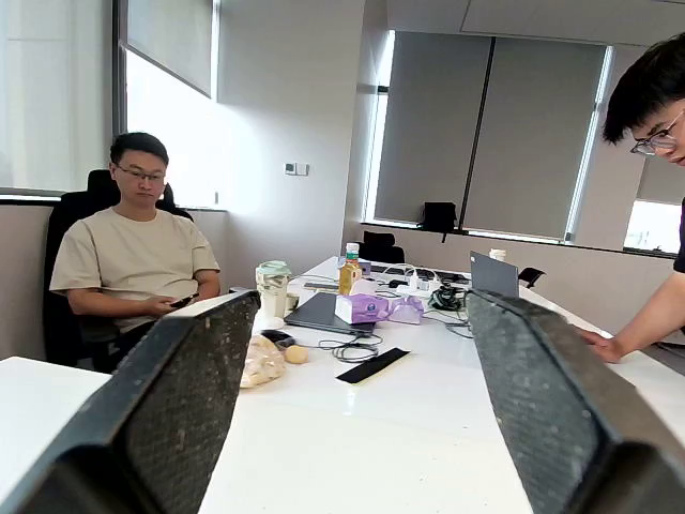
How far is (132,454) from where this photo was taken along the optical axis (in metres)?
0.050

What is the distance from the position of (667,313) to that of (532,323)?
3.373ft

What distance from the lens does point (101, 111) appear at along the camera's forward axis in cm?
137.3

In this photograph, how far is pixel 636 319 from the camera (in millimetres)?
829

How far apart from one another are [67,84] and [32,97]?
0.159 metres

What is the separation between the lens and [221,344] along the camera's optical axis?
7.7 cm

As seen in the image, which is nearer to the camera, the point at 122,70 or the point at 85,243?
the point at 85,243

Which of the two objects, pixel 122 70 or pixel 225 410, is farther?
pixel 122 70

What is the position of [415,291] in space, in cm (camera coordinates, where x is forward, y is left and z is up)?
(115.1, -22.4, -4.8)

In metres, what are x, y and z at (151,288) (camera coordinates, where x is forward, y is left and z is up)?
(1.130, 0.699, -0.036)

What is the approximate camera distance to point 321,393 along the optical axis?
0.531m

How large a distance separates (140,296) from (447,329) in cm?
100.7

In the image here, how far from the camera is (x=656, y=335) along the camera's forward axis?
795mm

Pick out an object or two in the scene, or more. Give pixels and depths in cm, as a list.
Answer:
- plastic bag [262, 359]: 55.6 cm
- black strap [369, 364]: 64.1 cm

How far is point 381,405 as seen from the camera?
1.698 feet

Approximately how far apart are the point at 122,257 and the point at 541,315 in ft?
4.258

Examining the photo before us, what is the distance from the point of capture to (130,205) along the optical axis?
43.08 inches

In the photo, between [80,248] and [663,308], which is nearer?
[663,308]
